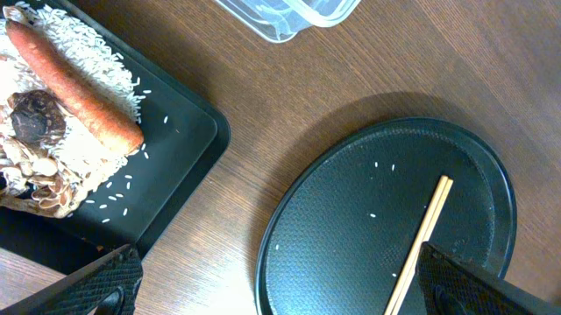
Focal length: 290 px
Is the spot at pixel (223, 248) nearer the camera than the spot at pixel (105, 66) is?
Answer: No.
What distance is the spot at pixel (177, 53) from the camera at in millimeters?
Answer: Approximately 259 millimetres.
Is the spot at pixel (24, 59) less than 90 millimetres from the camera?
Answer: No.
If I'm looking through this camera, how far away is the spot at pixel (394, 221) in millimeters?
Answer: Approximately 356 millimetres.
